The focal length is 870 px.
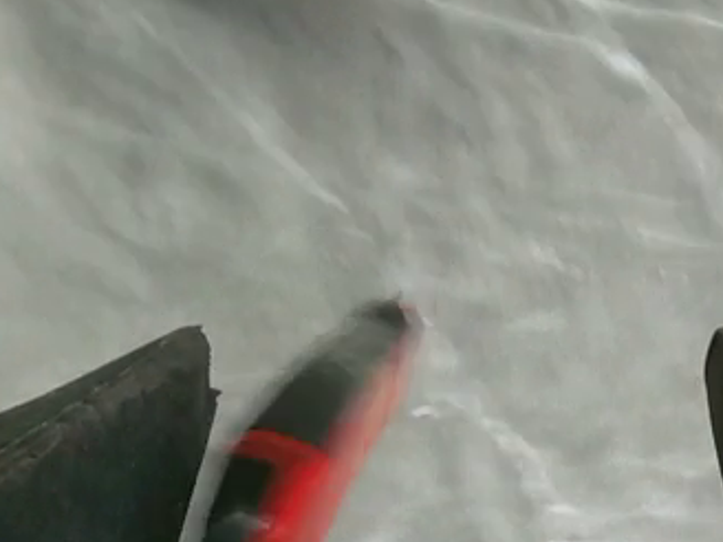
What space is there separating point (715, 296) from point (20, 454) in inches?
15.02

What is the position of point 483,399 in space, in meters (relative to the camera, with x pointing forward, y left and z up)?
(0.337, -0.048, -0.050)

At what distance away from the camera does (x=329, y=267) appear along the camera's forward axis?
0.303 m

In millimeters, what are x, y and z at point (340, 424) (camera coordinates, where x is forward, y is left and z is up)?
(182, 4, -31)

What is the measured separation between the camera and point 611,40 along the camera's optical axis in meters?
0.380

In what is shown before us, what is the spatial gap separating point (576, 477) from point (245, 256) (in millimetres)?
174

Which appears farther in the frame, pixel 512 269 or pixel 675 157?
pixel 675 157

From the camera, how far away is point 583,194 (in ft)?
1.208

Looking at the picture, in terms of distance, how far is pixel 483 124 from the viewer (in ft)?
1.115

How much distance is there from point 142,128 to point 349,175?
0.237 ft

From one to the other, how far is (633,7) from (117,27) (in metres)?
0.238

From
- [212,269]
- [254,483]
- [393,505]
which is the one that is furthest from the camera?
[393,505]

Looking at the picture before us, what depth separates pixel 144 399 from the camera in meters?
0.127

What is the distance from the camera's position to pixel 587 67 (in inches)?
14.60

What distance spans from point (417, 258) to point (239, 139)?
0.079 m

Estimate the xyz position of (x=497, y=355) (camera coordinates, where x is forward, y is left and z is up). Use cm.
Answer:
(34.1, -5.4, -3.4)

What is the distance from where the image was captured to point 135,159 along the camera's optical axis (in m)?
0.270

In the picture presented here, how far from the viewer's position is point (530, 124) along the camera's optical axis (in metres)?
0.352

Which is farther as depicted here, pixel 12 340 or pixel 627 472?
pixel 627 472

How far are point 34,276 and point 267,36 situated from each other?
0.106 meters

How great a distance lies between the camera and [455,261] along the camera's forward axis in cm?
33.1

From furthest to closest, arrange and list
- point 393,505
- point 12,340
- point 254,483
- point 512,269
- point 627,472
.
point 627,472 → point 512,269 → point 393,505 → point 12,340 → point 254,483
